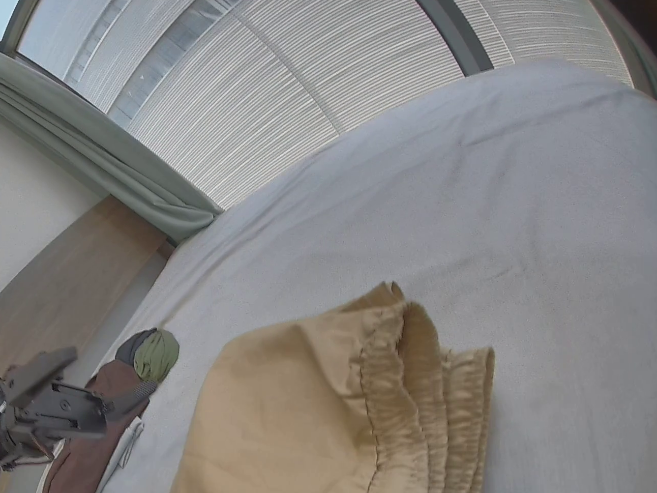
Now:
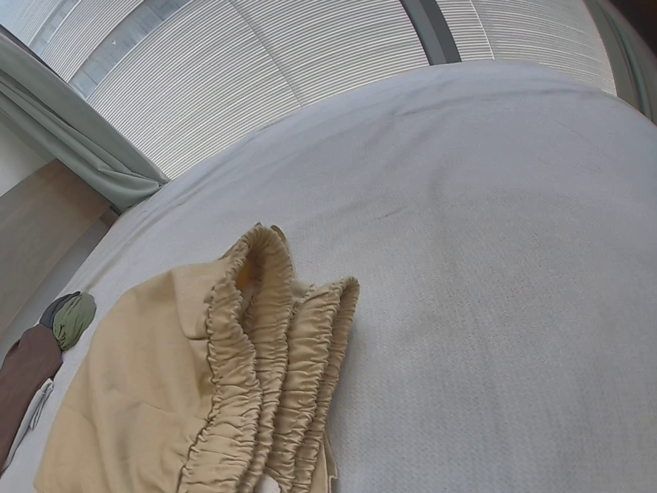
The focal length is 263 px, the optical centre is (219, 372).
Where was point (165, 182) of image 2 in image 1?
[219, 213]
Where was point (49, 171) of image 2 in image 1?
[105, 206]
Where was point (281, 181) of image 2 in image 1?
[370, 223]
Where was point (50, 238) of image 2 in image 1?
[112, 272]
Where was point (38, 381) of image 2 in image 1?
[125, 420]
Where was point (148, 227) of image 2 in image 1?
[219, 263]
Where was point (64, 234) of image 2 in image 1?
[125, 267]
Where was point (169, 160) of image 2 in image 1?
[221, 191]
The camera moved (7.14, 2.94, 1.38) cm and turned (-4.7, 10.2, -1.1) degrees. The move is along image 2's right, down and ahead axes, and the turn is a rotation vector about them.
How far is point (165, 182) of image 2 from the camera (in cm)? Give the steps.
Match in image 1: (219, 213)
Lens distortion: too large to triangulate
Estimated depth ≈ 107.9 cm
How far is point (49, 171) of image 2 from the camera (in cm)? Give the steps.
Match in image 1: (105, 206)
Lens distortion: too large to triangulate
Estimated depth ≈ 93.2 cm
